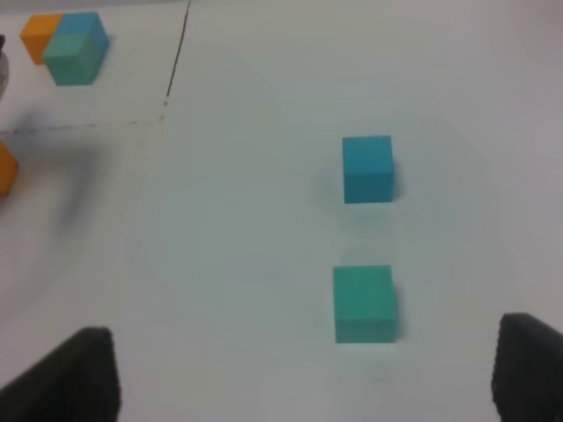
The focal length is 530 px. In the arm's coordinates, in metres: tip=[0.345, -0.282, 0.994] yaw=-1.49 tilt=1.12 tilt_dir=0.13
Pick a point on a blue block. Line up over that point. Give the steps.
Blue block: at (367, 168)
Spot straight below the gripper: below the image
Offset right in the image ≈ 0.052 m
Offset up in the image ≈ 0.217 m
Image right, in the arm's axes = (cos(yaw), sin(yaw)) = (cos(-1.49), sin(-1.49)) = (0.081, -0.997)
Image up, in the arm's axes = (-sin(yaw), cos(yaw)) = (0.997, 0.081)
Move = offset right × image right + offset up × image up = 0.052 × (0.081, -0.997) + 0.217 × (0.997, 0.081) = (0.221, -0.034) m
Goal = tip + move = (0.345, -0.282) + (0.221, -0.034) = (0.566, -0.316) m
Distance to move = √(0.221² + (-0.034)²) = 0.224 m
Lined up before moving (within 0.02 m)? 0.224 ≥ 0.02, so no
